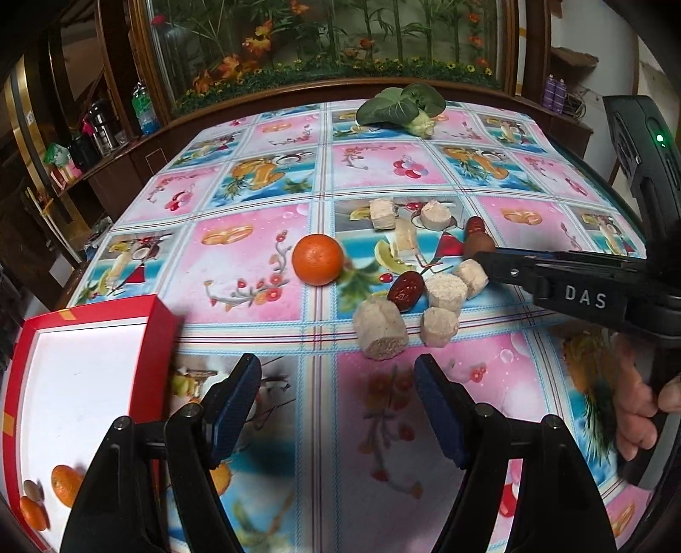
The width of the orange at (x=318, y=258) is 1.3 inches.
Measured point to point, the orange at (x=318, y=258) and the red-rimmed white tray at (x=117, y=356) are 6.7 inches apart.
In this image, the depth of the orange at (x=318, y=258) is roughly 6.3 inches.
